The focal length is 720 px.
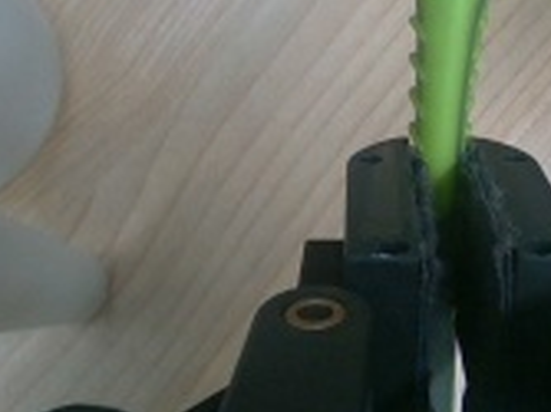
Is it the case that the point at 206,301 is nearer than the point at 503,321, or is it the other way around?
the point at 503,321

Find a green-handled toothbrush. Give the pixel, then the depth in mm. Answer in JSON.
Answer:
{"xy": [456, 14], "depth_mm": 80}

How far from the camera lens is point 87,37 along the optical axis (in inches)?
7.85

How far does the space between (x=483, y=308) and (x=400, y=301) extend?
0.011 metres

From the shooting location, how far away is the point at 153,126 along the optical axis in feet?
0.640

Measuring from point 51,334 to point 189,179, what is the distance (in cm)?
5.1

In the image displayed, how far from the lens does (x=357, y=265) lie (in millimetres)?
75

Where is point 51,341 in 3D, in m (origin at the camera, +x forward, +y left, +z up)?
(0.187, 0.054, -0.033)

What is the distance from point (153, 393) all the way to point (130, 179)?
5.5 centimetres

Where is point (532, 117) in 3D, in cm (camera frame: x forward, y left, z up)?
(19.5, -7.3, 2.5)

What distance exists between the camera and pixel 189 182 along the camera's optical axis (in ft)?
0.632

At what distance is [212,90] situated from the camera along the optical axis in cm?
19.7

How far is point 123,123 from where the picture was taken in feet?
0.640

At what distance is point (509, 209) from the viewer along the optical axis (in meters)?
0.079

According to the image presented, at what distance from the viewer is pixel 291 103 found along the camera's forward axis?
0.642 feet

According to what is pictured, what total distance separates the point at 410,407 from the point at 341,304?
0.052 feet

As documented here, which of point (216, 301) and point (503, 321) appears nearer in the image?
point (503, 321)

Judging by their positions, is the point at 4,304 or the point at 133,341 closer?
the point at 4,304
